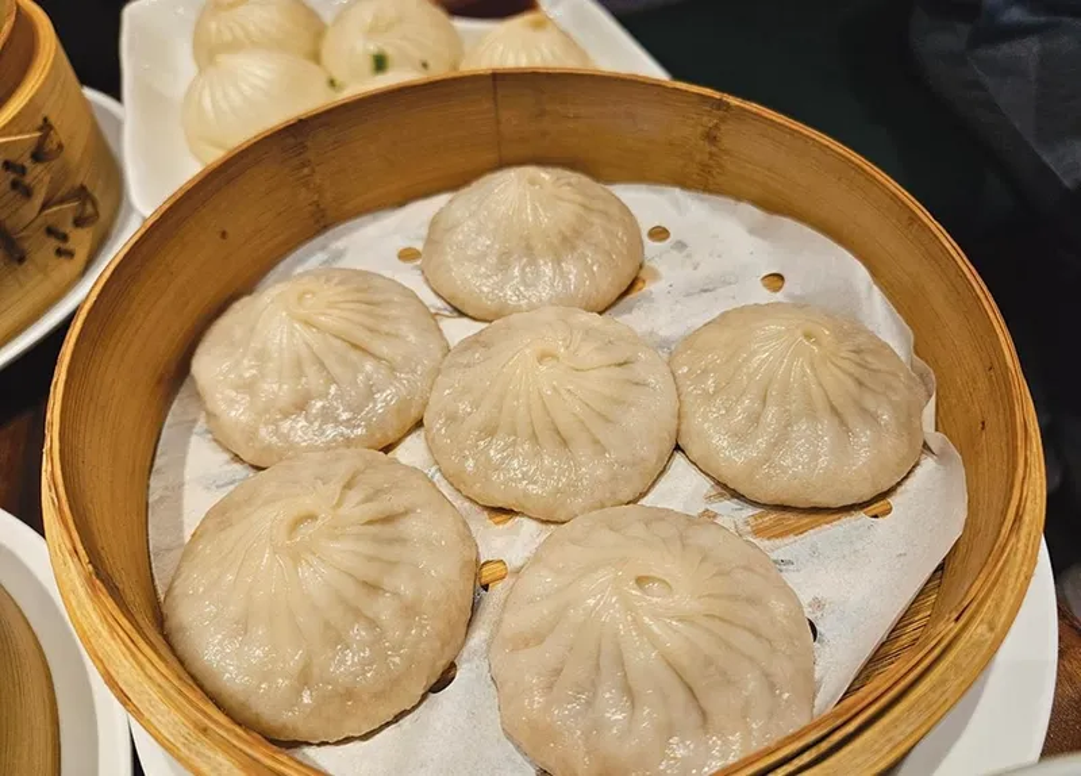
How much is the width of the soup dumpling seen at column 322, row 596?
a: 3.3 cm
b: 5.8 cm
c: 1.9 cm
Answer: b
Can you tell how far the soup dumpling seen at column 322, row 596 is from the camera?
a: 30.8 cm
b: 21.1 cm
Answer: b
